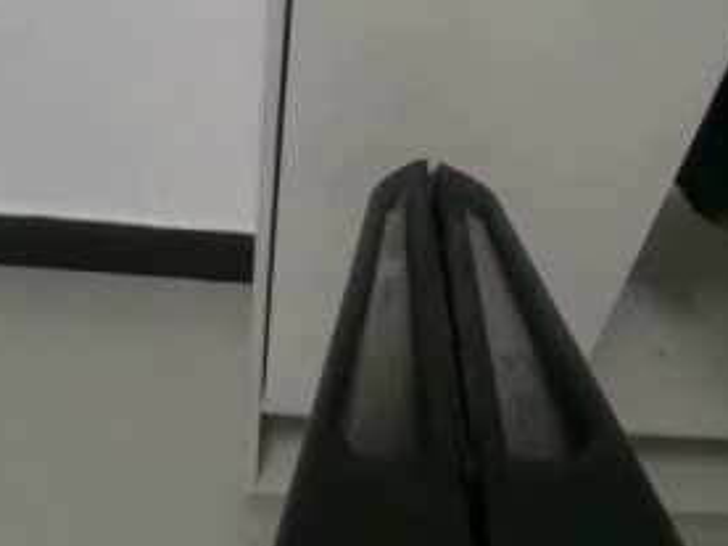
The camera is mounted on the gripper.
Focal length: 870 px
Give me the range from the camera to the spot at pixel x=631, y=225.

0.575 m.

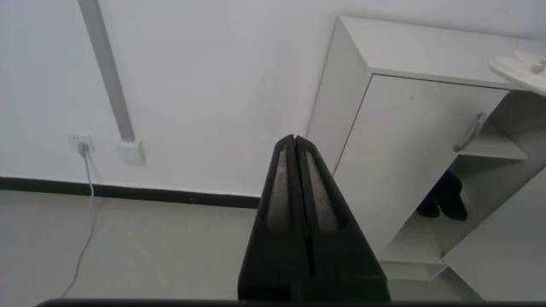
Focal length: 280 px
Give me the range from the camera to the spot at pixel x=434, y=228.

1.028 m.

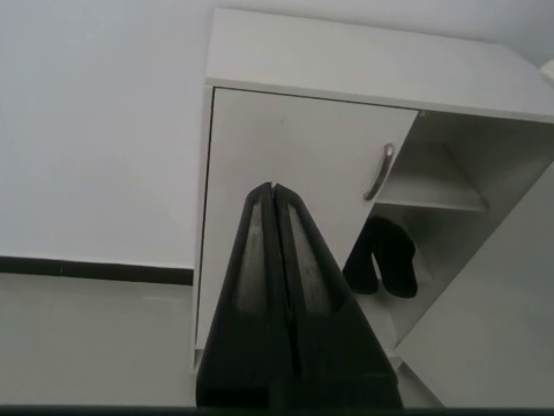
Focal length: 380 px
Give me the range from the camera to the spot at pixel x=440, y=334.

0.836 m.

